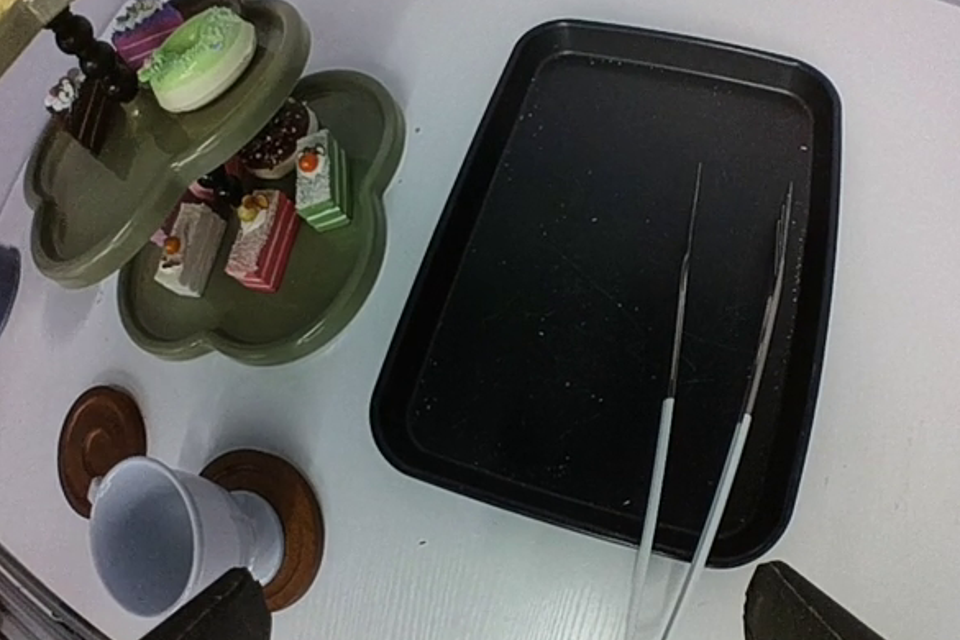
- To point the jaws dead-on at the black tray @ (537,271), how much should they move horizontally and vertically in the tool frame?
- 2.1 cm right, 4.0 cm down
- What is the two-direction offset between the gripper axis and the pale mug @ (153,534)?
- 20.5 cm left, 14.1 cm down
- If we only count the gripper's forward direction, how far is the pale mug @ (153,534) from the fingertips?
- 12.5 cm
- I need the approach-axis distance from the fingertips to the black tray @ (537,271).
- 26.8 cm
